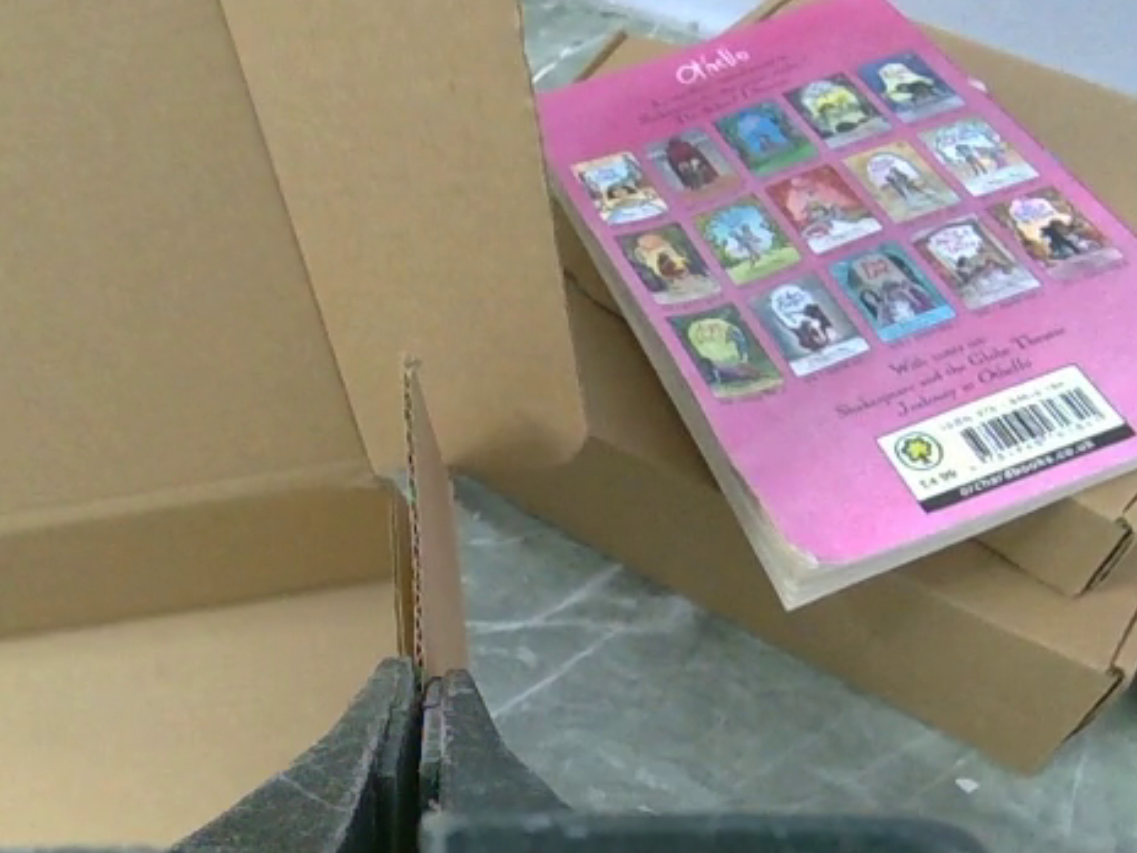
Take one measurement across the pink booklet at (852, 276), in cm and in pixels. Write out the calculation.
True size ≈ 12.9 cm
Endpoints: (653, 356), (1082, 186)
Size in pixels = √((1082 − 653)² + (356 − 186)²) = 461 px
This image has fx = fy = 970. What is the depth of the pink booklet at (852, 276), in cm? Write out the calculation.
Distance from the camera = focal length × true size ÷ size in pixels = 970 × 12.9 ÷ 461 = 27.1 cm
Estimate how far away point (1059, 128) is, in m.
0.28
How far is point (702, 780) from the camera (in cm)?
30.3
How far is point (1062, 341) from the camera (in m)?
0.24
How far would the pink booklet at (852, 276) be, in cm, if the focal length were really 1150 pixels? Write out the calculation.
Distance from the camera = focal length × true size ÷ size in pixels = 1150 × 12.9 ÷ 461 = 32.2 cm
